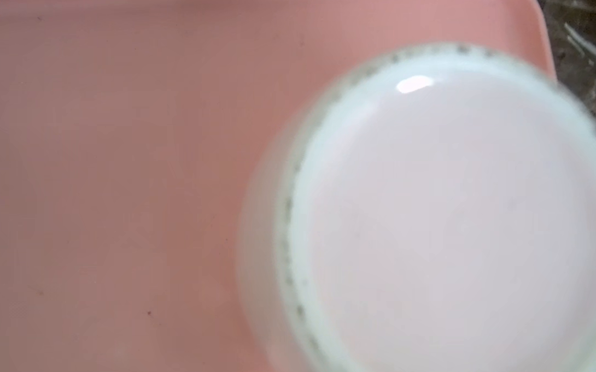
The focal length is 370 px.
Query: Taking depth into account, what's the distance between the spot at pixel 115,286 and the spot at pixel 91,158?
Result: The distance of the spot at pixel 115,286 from the spot at pixel 91,158 is about 0.047 m.
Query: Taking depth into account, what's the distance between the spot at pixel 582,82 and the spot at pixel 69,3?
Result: The distance of the spot at pixel 582,82 from the spot at pixel 69,3 is about 0.227 m.
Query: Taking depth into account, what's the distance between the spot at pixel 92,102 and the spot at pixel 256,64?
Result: The distance of the spot at pixel 92,102 from the spot at pixel 256,64 is about 0.064 m.
